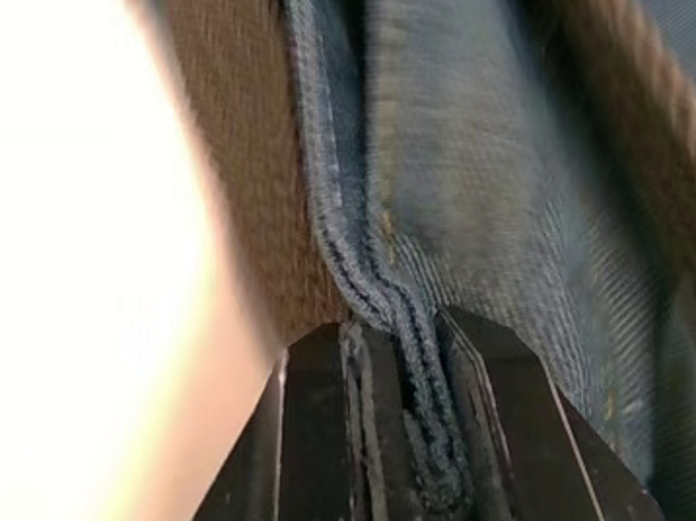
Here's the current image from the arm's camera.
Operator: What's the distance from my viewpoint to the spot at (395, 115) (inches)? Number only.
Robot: 4
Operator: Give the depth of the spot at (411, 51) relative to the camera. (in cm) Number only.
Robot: 11
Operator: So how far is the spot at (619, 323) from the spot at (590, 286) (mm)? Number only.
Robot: 7
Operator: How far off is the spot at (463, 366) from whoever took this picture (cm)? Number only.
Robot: 8
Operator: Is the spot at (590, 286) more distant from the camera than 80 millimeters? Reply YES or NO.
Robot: YES
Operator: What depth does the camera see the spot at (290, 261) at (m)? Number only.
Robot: 0.10
